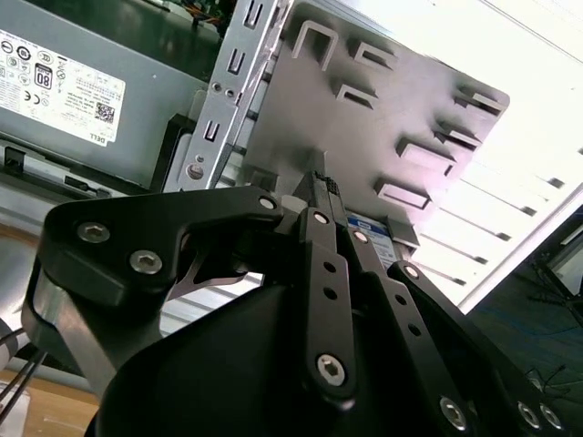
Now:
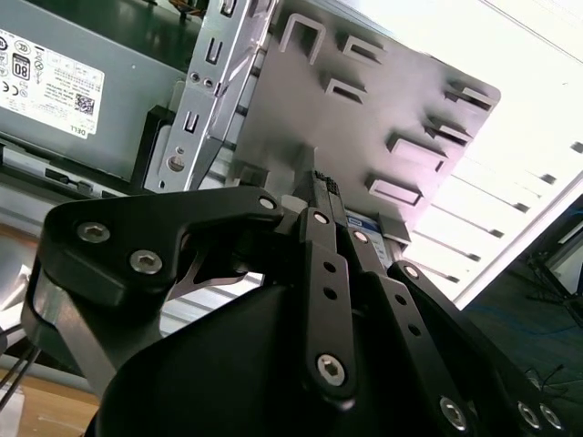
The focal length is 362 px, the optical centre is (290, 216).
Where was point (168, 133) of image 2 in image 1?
[188, 141]
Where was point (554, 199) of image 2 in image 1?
[561, 203]
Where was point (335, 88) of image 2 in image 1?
[346, 94]
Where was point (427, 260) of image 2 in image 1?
[434, 263]
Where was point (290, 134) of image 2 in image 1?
[300, 138]
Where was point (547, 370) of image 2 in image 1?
[548, 370]
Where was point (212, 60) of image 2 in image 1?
[234, 70]
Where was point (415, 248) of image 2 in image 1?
[422, 251]
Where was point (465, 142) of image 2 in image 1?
[475, 147]
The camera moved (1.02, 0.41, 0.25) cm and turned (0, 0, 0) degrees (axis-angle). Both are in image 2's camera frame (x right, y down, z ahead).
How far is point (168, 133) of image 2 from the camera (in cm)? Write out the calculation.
In image 1: (188, 141)
Lens distortion: small
Without the rotation = (188, 141) rotated by (0, 0, 0) degrees = (188, 141)
Parallax in x = 188 − 168 = 20 px
Pixels from centre = 188 − 290 = -102 px
Depth = (focal length × move right − pixels from centre × move ahead) ÷ parallax = (362 × 1.02 − (-102) × 0.25) ÷ 20 = (369.24 − (-25.5)) ÷ 20 = 394.74 ÷ 20 = 19.7 cm
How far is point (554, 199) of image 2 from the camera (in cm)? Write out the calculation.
In image 1: (561, 203)
Lens distortion: small
Without the rotation = (561, 203) rotated by (0, 0, 0) degrees = (561, 203)
Parallax in x = 561 − 554 = 7 px, too small to triangulate
Estimated depth ≈ 39.6 cm
